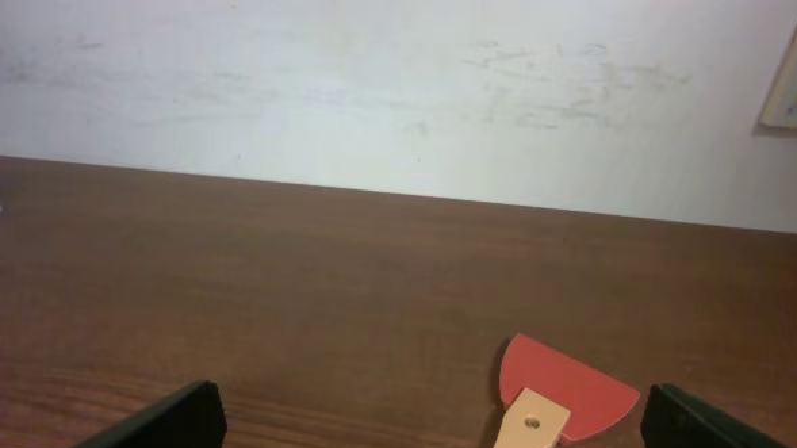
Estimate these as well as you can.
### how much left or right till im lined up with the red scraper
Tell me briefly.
Roughly 9.4 cm right.

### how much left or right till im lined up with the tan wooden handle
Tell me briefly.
Roughly 6.9 cm right.

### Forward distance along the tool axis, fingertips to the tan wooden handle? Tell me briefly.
Approx. 14.2 cm.

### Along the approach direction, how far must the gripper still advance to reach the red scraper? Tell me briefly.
Still 15.8 cm.

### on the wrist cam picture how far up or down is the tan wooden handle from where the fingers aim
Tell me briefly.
Nudge it 15.2 cm down.

